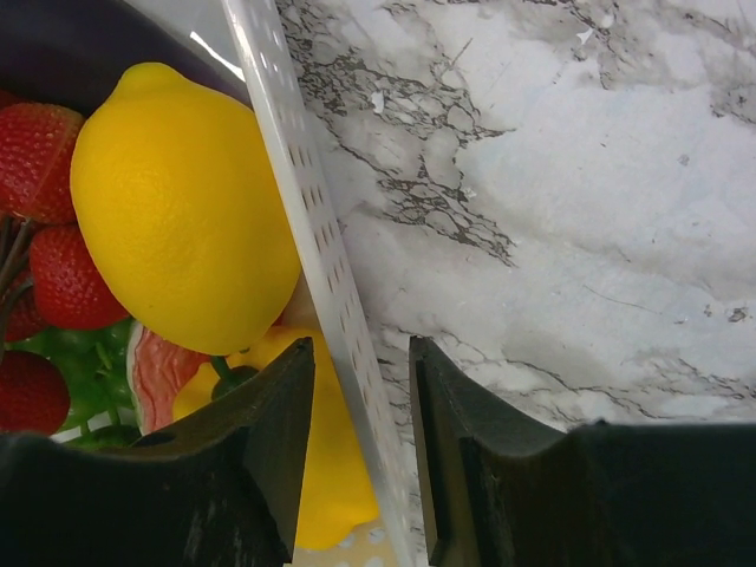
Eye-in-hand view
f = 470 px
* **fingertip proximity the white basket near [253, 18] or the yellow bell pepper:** the yellow bell pepper
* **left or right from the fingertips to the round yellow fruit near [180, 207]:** left
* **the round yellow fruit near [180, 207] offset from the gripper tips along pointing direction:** 10 mm
